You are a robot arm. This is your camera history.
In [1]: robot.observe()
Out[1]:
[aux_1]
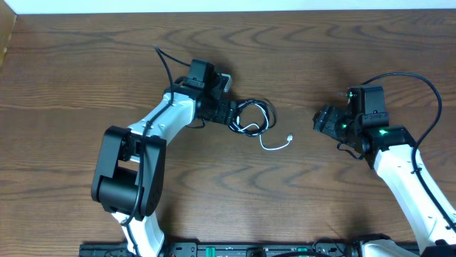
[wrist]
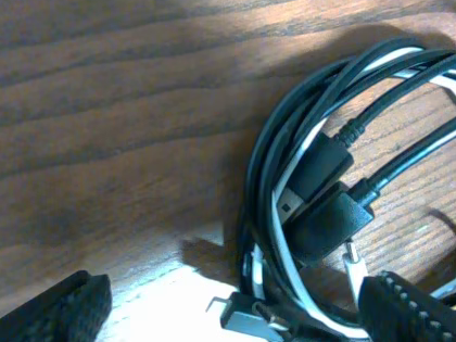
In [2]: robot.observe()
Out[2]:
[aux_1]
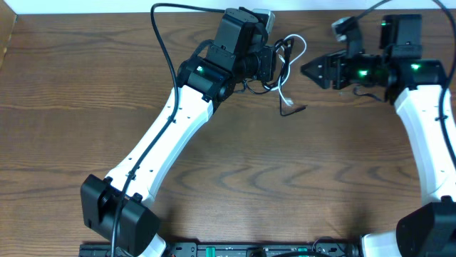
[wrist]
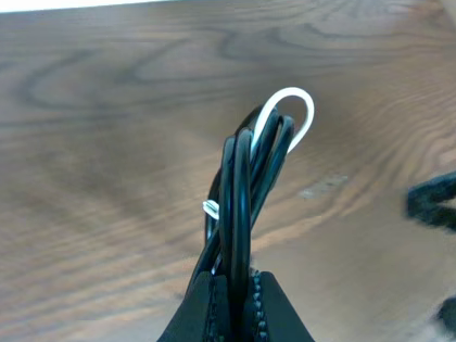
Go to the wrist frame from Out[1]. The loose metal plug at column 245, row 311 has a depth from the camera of 106 millimeters.
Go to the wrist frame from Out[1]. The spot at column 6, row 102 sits 99 millimeters from the camera.
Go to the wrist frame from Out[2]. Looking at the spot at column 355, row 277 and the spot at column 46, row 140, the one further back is the spot at column 355, row 277.
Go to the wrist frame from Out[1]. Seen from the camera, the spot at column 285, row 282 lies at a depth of 107 millimeters.
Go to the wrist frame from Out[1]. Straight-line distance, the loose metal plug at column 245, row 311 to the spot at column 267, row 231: 25 millimeters.
